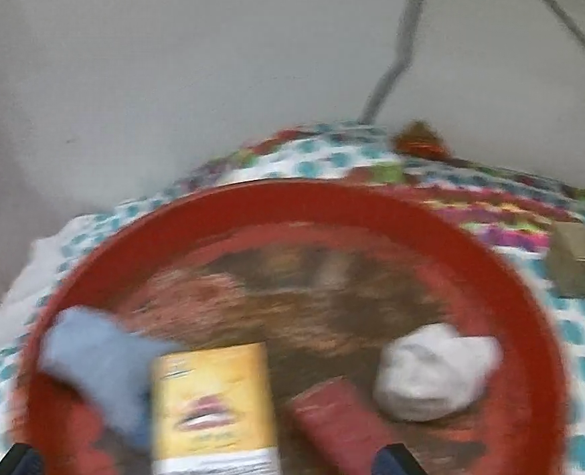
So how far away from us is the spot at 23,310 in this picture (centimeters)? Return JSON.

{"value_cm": 48.2}

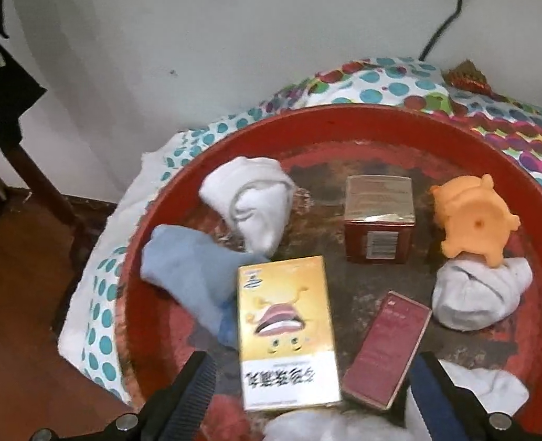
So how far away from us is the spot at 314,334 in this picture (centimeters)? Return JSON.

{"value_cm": 16.2}

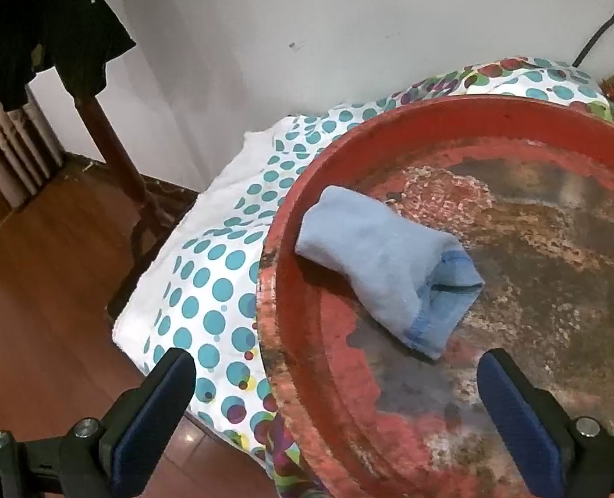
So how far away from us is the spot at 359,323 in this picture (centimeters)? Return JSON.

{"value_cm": 18.8}

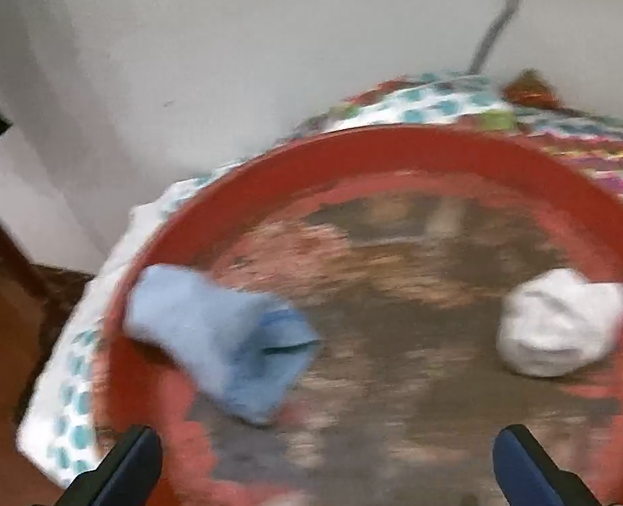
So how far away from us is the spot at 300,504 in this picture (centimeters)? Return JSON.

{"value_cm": 15.5}

